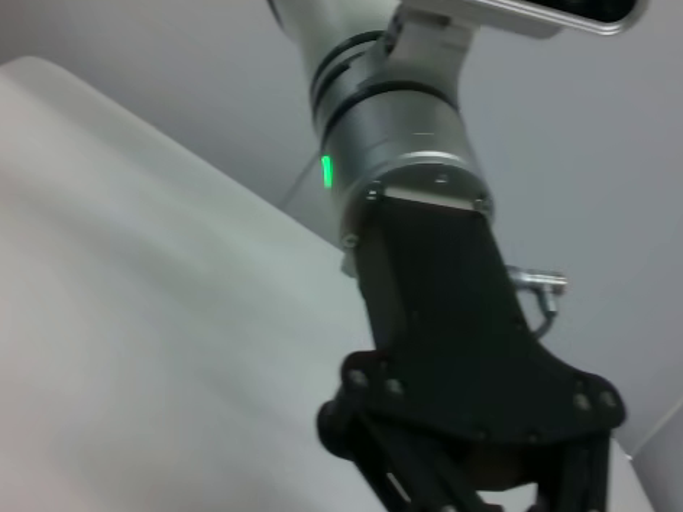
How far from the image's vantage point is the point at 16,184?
0.568m

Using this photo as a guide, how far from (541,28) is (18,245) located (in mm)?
330

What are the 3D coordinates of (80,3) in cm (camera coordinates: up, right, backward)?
(21.6, -22.2, -76.7)

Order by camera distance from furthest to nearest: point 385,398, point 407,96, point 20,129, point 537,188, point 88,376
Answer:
point 537,188, point 20,129, point 88,376, point 407,96, point 385,398

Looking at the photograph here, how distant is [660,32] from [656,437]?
0.432 m

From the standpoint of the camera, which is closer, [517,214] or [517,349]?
[517,349]

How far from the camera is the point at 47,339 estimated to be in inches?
18.25

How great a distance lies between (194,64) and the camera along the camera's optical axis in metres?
0.785

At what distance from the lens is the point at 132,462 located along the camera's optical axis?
42.9 centimetres

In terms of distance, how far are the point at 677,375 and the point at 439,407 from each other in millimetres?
730

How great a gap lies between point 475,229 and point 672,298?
61.5 cm

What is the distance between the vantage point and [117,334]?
19.83 inches

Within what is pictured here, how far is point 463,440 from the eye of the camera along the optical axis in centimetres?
25.0

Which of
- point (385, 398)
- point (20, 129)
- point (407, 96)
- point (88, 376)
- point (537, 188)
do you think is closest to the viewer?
point (385, 398)

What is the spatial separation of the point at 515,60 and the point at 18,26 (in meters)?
0.432

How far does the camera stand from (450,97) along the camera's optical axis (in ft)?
1.224

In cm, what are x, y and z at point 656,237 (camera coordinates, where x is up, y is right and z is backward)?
(1.8, 30.6, -83.8)

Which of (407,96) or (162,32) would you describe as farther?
(162,32)

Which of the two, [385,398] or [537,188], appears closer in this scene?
[385,398]

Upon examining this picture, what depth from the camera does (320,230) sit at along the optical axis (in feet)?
2.797

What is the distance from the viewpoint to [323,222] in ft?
2.772

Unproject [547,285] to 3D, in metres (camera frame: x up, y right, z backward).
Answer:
(-0.012, 0.082, -0.345)

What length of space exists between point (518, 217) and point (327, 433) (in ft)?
2.001
